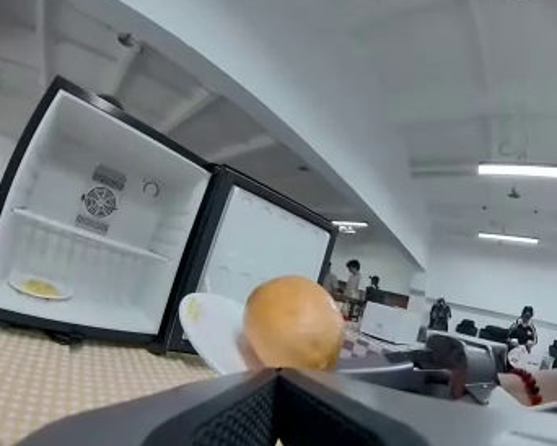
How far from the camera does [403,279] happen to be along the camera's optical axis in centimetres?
563.1

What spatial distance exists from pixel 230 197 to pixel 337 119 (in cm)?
226.9

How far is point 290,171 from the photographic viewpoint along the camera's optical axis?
505.2 cm

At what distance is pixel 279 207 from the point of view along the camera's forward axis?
0.66m

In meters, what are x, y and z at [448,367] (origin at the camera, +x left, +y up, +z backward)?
(-0.137, -0.112, -0.152)

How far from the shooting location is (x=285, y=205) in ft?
2.20

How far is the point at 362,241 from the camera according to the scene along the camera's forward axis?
589.7 cm

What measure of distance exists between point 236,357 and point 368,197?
312.8 centimetres

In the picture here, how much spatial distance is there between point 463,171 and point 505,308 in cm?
348.4

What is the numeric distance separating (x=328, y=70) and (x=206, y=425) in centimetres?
281.4

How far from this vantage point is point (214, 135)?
14.478 feet

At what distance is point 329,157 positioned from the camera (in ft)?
7.81

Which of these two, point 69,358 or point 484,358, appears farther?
point 69,358

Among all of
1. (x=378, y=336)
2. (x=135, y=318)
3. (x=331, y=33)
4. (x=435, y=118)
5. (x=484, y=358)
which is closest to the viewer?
(x=484, y=358)

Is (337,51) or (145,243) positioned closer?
(145,243)

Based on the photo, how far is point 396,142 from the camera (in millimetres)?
3613

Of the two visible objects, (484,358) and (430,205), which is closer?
(484,358)

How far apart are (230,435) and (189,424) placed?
0.02 meters

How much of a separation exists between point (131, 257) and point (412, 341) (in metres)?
2.02

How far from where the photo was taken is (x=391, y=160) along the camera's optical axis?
138.44 inches

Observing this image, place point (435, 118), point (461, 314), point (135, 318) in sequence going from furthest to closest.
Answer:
point (461, 314) → point (435, 118) → point (135, 318)

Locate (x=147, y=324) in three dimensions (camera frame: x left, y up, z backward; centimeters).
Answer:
(31.4, -23.6, -51.2)

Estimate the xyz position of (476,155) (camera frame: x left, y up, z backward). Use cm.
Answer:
(-315.2, 116.5, -329.8)
